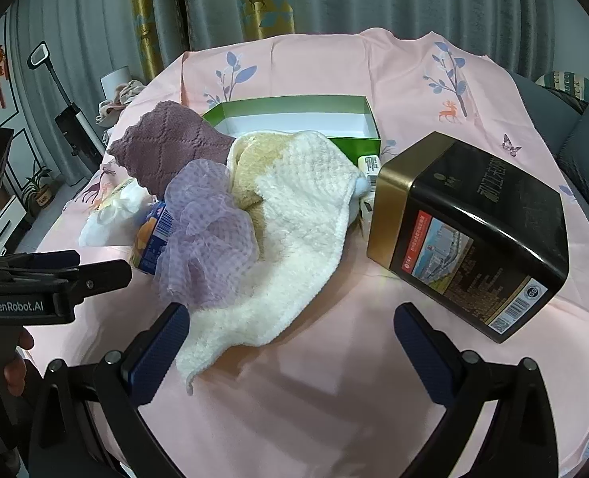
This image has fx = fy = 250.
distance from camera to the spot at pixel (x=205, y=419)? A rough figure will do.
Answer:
12 cm.
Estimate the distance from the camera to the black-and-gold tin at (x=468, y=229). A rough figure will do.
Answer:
11 cm.
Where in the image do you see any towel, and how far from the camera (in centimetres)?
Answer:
(x=297, y=229), 15 cm
